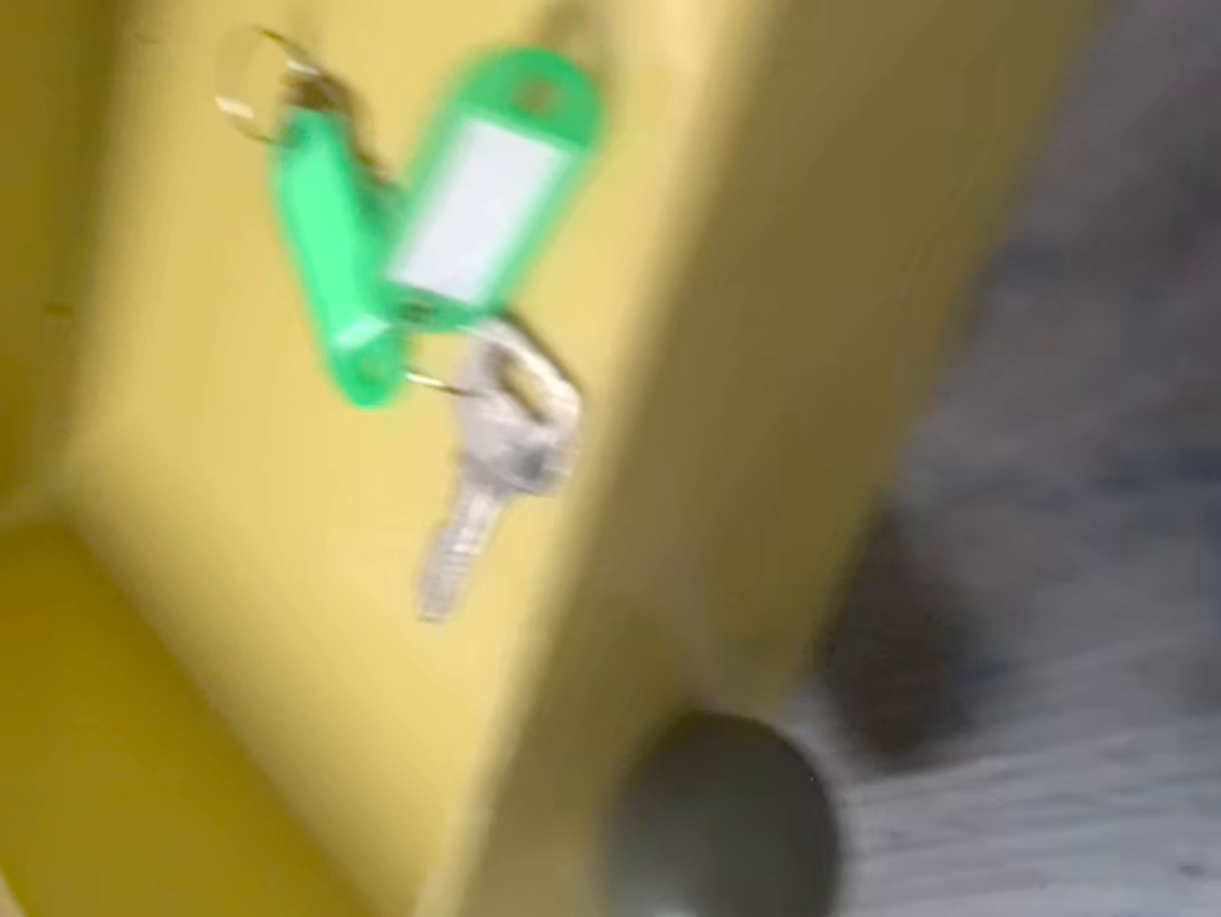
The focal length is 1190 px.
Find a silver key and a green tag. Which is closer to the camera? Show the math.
Silver key: at (517, 406), depth: about 18.1 cm
Green tag: at (517, 126), depth: about 15.5 cm
Depths: 15.5 < 18.1
Closer: green tag
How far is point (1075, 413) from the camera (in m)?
0.125
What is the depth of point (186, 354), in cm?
24.9
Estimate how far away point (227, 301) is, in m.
0.235
